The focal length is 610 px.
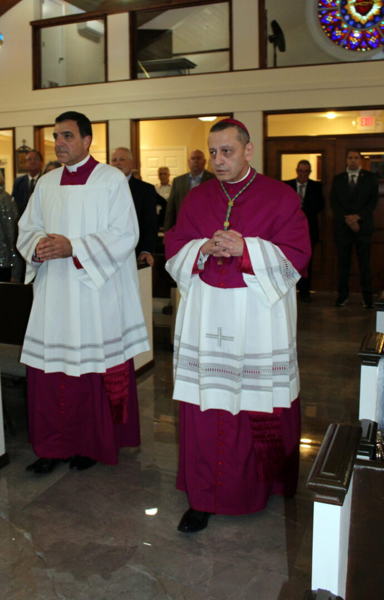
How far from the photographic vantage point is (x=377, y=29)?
28.3ft

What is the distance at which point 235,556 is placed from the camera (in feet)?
8.09

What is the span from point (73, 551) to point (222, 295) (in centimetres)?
122

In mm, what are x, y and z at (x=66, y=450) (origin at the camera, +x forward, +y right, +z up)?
(3295, -676, -813)

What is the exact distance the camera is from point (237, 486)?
2.68 m

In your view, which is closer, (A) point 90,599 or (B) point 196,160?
(A) point 90,599

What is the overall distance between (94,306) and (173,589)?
1416 millimetres

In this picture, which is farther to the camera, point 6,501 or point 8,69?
point 8,69

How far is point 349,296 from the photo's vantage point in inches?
349

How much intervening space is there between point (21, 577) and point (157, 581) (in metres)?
0.52

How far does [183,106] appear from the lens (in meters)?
9.36

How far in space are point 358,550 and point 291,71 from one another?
8.23 meters

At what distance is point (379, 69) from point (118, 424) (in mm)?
6843

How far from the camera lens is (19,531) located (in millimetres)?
2656

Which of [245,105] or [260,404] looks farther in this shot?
[245,105]

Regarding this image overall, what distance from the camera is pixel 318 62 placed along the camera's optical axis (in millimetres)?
8648

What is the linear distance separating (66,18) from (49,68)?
847mm

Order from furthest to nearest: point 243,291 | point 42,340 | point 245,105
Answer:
point 245,105 → point 42,340 → point 243,291

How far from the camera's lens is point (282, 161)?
935 centimetres

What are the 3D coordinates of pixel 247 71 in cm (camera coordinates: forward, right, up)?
(885, 80, 331)

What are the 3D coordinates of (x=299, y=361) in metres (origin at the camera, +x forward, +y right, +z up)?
(5.41, 0.95, -0.55)

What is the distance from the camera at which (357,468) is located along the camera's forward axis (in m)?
1.37

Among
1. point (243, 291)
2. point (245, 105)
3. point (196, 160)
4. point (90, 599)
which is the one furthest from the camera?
point (245, 105)
